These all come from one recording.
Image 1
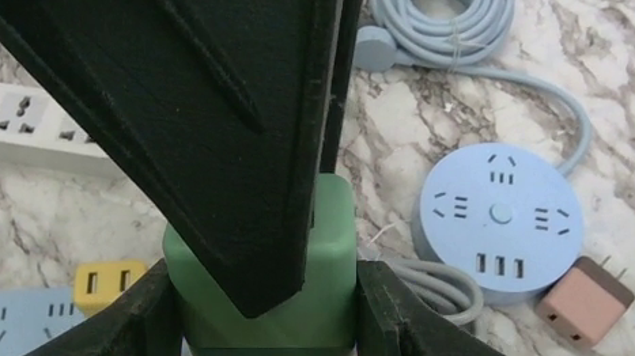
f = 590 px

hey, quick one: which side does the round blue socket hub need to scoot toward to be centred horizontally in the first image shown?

left

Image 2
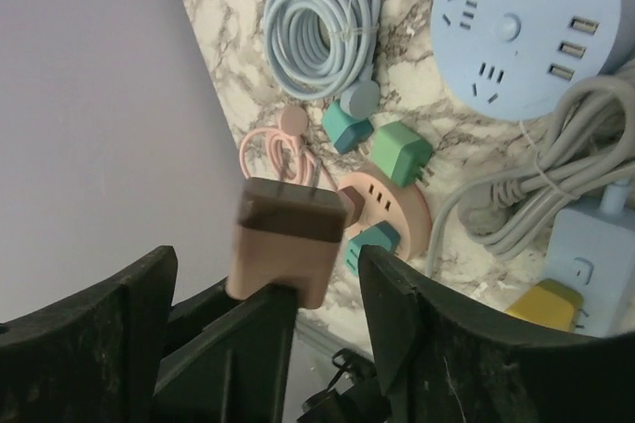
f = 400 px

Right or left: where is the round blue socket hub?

right

